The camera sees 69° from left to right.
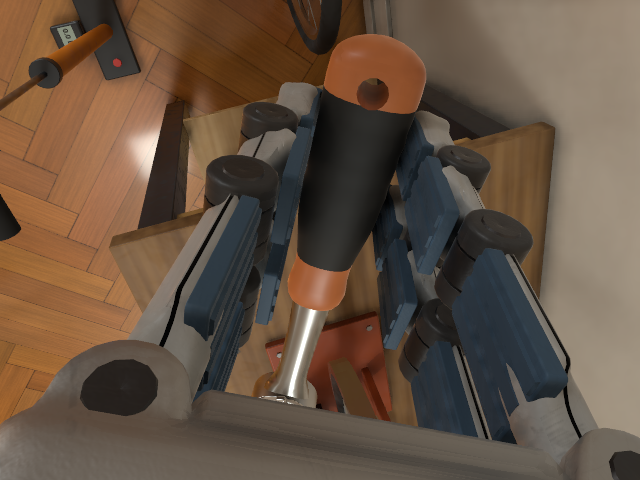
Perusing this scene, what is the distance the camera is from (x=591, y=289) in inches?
28.72

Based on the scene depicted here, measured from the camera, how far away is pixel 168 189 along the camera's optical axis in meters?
0.83

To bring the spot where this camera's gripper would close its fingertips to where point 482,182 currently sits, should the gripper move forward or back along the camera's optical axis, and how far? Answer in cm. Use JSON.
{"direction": "back", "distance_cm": 2.3}

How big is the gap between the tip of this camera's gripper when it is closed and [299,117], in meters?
0.03

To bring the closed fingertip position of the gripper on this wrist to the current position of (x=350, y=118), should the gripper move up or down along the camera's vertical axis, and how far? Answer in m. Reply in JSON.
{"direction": "up", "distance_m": 0.020}

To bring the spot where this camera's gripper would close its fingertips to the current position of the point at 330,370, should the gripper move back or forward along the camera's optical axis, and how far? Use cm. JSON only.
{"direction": "forward", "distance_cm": 47.2}

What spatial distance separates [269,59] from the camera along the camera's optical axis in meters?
1.38

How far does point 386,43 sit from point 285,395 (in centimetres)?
16.6

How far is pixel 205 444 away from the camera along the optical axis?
46 mm

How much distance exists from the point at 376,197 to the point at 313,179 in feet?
0.07

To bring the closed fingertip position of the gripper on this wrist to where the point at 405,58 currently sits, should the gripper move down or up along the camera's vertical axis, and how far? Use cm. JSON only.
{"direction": "up", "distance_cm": 3.4}

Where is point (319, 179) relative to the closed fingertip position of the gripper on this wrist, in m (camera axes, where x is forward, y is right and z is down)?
(0.002, -0.009, -0.004)

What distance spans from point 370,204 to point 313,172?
21 mm

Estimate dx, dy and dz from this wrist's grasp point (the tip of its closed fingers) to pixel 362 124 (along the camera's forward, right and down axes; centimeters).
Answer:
(-1.3, 0.3, -1.8)

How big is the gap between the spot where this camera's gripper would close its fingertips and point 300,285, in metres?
0.05

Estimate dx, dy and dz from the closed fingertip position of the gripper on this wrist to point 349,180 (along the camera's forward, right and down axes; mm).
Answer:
(-1, 0, -3)

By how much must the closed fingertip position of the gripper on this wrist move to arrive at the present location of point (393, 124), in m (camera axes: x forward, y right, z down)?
(-0.013, 0.012, -0.018)

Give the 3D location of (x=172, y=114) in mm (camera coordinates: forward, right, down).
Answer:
(1266, -402, -342)

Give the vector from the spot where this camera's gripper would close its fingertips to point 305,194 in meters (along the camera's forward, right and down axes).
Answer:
(0.009, -0.014, 0.000)

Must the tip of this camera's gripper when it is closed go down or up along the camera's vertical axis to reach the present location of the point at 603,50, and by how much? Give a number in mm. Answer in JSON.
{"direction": "up", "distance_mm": 220}
